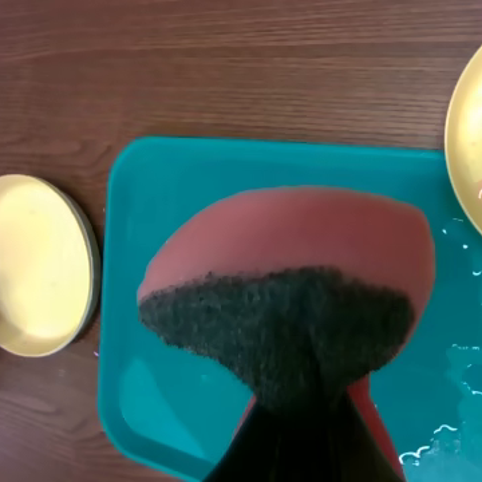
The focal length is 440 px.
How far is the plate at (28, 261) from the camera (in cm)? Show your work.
Actual size: about 18.3 cm
Opposite edges: (28, 177), (28, 355)
Apparent size = 355 - 177 = 178 px
Distance from the camera = focal length * actual size / apparent size = 440 * 18.3 / 178 = 45.2 cm
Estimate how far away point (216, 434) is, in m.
0.390
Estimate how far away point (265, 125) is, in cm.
36.0
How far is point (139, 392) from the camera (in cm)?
41.8
